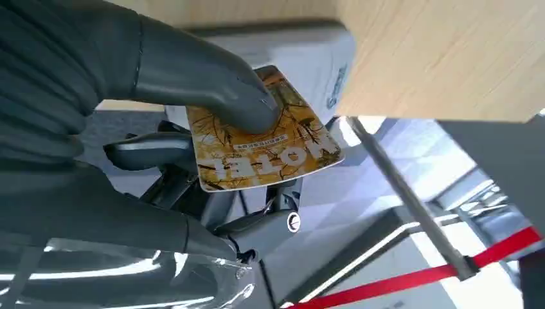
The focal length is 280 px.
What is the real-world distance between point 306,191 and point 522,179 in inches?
49.59

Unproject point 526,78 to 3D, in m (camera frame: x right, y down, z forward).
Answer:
(0.305, -0.093, 0.331)

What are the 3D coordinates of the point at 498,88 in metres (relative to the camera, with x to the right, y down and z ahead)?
(0.270, -0.081, 0.329)

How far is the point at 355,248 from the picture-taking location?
3260mm

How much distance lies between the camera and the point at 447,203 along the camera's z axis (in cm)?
308.7

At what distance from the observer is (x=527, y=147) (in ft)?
2.432

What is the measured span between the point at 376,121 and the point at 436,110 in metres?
1.304

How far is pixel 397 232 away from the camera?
2822 millimetres

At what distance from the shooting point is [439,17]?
22.3 cm

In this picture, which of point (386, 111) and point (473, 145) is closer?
point (386, 111)

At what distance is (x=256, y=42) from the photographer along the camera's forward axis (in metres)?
0.181

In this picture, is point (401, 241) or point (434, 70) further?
point (401, 241)

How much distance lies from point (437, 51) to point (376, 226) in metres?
3.067

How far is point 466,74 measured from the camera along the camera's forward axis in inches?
11.39

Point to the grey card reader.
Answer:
[303, 61]

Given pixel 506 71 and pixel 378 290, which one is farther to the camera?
pixel 378 290

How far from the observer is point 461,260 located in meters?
1.055
